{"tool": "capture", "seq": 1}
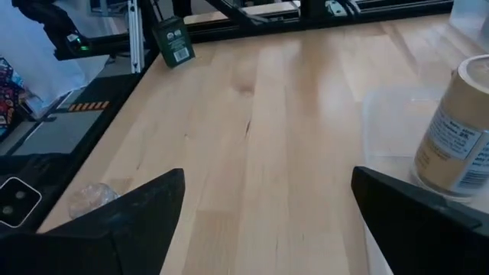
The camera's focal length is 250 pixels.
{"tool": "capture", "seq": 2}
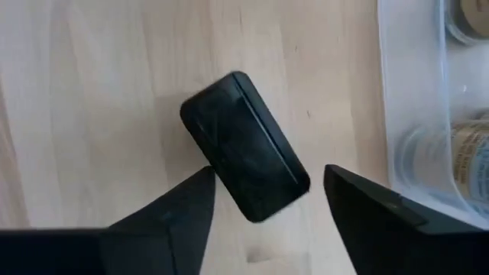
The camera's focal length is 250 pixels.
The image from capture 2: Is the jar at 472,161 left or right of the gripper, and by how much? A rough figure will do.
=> Right by 11cm.
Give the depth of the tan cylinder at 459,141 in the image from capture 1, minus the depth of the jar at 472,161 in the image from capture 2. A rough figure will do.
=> 4cm.
